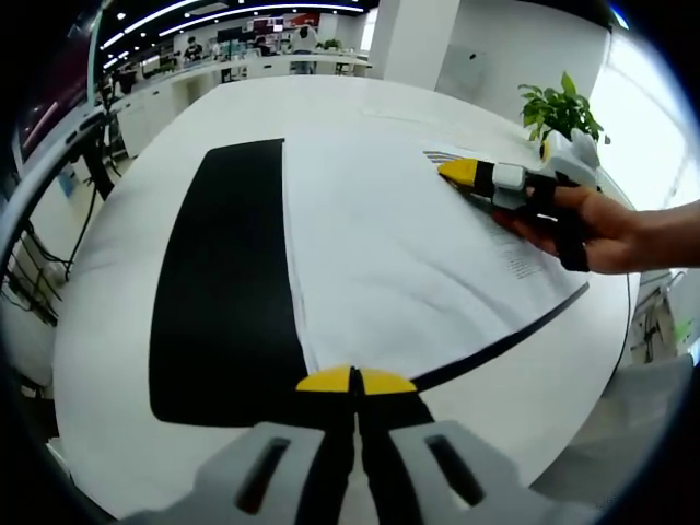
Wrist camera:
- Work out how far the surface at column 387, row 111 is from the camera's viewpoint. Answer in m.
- Approx. 0.426 metres
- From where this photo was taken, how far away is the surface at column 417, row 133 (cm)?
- Approx. 35.7 centimetres
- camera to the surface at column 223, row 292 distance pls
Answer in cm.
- Approx. 13.9 centimetres
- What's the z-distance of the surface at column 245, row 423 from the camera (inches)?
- Approx. 3.7 inches
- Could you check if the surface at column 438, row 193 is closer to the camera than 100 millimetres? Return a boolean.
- False
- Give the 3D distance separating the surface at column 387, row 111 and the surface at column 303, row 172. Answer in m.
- Approx. 0.336 metres
